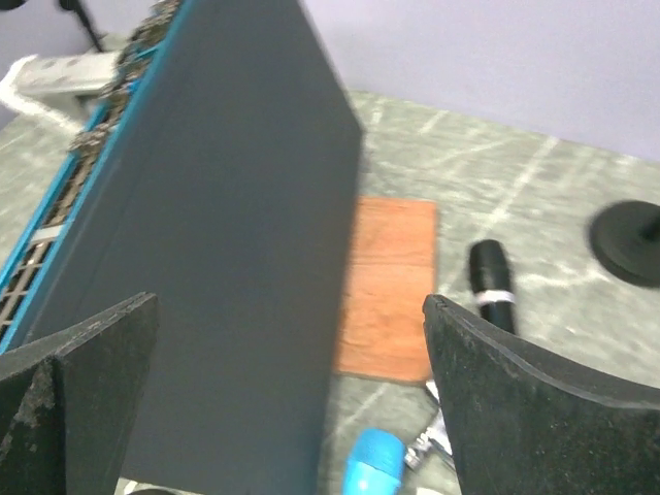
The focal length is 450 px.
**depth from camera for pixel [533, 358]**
9.1cm

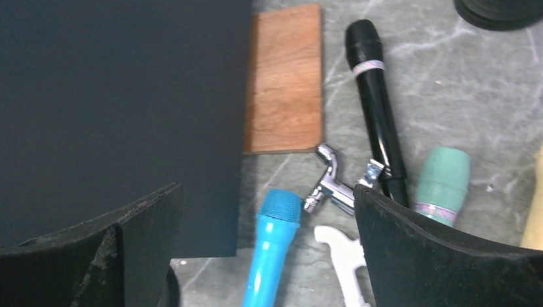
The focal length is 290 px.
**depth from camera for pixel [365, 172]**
33.3cm

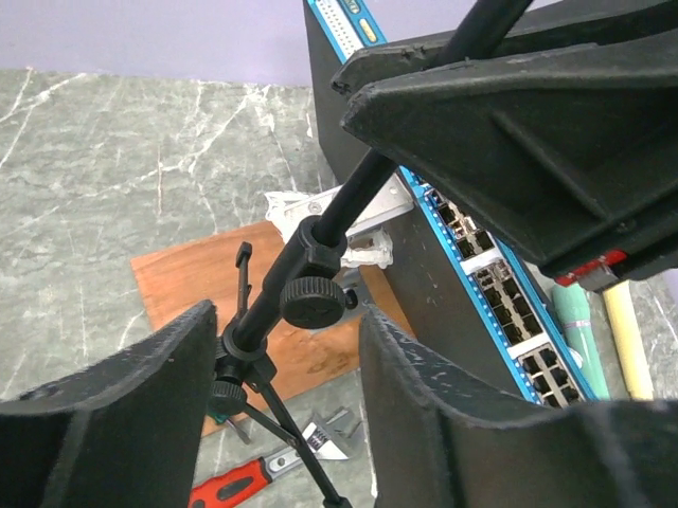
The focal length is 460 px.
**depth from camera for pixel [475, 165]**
12.6cm

